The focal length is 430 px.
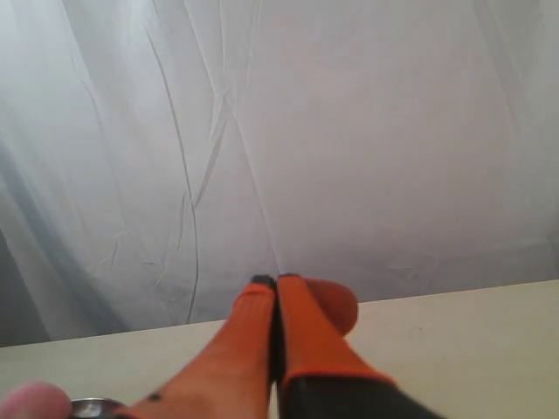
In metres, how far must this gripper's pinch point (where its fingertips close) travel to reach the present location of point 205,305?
0.86

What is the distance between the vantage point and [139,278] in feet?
3.18

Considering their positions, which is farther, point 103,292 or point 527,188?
point 103,292

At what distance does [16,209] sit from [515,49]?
1.10 m

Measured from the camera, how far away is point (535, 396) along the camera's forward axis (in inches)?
16.92

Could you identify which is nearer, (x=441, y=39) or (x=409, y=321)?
(x=409, y=321)

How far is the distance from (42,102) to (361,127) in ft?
2.26

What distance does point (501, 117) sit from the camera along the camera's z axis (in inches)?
28.13

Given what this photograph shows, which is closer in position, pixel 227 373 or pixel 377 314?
pixel 227 373

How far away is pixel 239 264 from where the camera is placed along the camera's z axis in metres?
0.89

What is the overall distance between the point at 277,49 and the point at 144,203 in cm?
42.7

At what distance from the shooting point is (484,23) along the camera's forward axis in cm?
69.5

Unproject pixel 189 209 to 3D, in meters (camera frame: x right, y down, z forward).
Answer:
(-0.185, 0.038, 0.899)

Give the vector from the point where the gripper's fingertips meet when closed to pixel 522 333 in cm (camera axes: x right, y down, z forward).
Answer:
(30.0, 14.3, 41.3)

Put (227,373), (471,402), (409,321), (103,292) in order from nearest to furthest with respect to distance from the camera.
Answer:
(227,373)
(471,402)
(409,321)
(103,292)

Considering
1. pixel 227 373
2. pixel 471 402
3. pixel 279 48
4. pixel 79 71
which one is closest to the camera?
pixel 227 373

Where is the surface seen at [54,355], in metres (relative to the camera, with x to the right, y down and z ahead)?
(-0.414, 0.303, 0.803)

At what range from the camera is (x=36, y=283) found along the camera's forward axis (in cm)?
108.5

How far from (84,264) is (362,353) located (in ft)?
2.36

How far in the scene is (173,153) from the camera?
2.894 ft

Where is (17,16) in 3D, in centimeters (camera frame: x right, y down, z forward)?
(-55.3, -37.2, 91.7)

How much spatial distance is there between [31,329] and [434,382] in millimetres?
1044

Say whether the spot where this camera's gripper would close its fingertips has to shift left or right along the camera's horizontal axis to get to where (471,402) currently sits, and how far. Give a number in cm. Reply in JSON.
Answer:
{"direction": "right", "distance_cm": 19.6}

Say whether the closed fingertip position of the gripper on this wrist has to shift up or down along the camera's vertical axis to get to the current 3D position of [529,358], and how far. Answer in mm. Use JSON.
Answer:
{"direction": "down", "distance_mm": 155}

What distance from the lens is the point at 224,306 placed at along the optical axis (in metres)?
0.92

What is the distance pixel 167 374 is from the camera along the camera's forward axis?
642 millimetres

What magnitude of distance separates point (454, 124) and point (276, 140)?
0.32m
